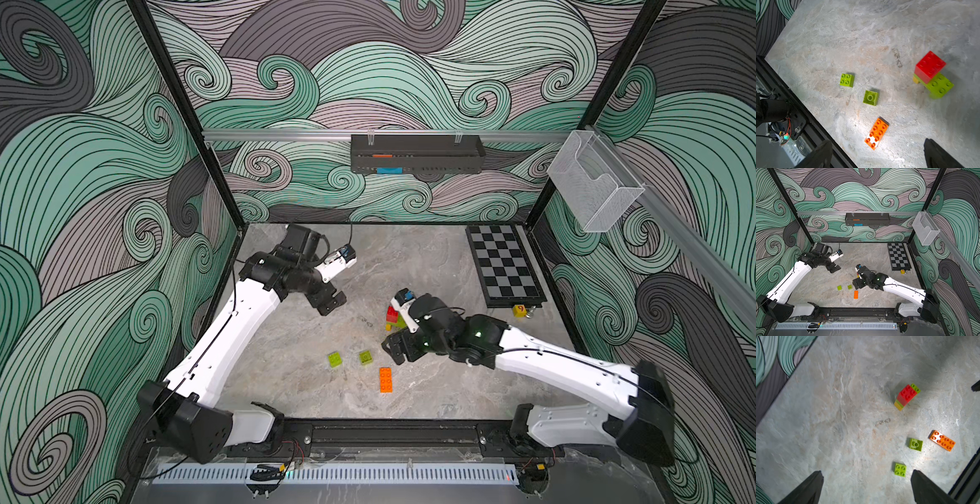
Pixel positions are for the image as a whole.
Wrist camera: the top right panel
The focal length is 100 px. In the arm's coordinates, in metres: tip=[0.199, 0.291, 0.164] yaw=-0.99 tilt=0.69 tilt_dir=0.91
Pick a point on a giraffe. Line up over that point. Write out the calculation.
Giraffe: pixel (931, 73)
Spot straight below the gripper: (893, 121)
Gap right in the image ≈ 0.067 m
Gap up in the image ≈ 0.078 m
Image right, in the arm's axes = (cos(yaw), sin(yaw)) = (cos(-0.99), sin(-0.99)) = (0.549, -0.836)
Image up, in the arm's axes = (-sin(yaw), cos(yaw)) = (0.836, 0.549)
Move = gap right × image right + gap up × image up = 0.067 × (0.549, -0.836) + 0.078 × (0.836, 0.549) = (0.102, -0.013) m
Goal = tip + move = (0.199, 0.291) + (0.102, -0.013) = (0.301, 0.278) m
Distance to move = √(0.102² + (-0.013)²) = 0.103 m
Already lined up (within 0.02 m)? 0.103 ≥ 0.02, so no
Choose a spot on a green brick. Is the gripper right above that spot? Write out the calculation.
Green brick: pixel (870, 98)
Spot straight below the gripper: (893, 121)
Gap right in the image ≈ -0.055 m
Gap up in the image ≈ 0.053 m
Image right, in the arm's axes = (cos(yaw), sin(yaw)) = (cos(-0.99), sin(-0.99)) = (0.549, -0.836)
Image up, in the arm's axes = (-sin(yaw), cos(yaw)) = (0.836, 0.549)
Move = gap right × image right + gap up × image up = -0.055 × (0.549, -0.836) + 0.053 × (0.836, 0.549) = (0.014, 0.075) m
Goal = tip + move = (0.199, 0.291) + (0.014, 0.075) = (0.213, 0.366) m
Distance to move = √(0.014² + 0.075²) = 0.076 m
Lined up (within 0.02 m)? 0.076 ≥ 0.02, so no
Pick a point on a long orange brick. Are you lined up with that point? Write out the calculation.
Long orange brick: pixel (876, 133)
Spot straight below the gripper: (893, 121)
Gap right in the image ≈ -0.040 m
Gap up in the image ≈ -0.026 m
Image right, in the arm's axes = (cos(yaw), sin(yaw)) = (cos(-0.99), sin(-0.99)) = (0.549, -0.836)
Image up, in the arm's axes = (-sin(yaw), cos(yaw)) = (0.836, 0.549)
Move = gap right × image right + gap up × image up = -0.040 × (0.549, -0.836) + (-0.026) × (0.836, 0.549) = (-0.044, 0.019) m
Goal = tip + move = (0.199, 0.291) + (-0.044, 0.019) = (0.155, 0.310) m
Distance to move = √((-0.044)² + 0.019²) = 0.048 m
Lined up (within 0.02 m)? 0.048 ≥ 0.02, so no
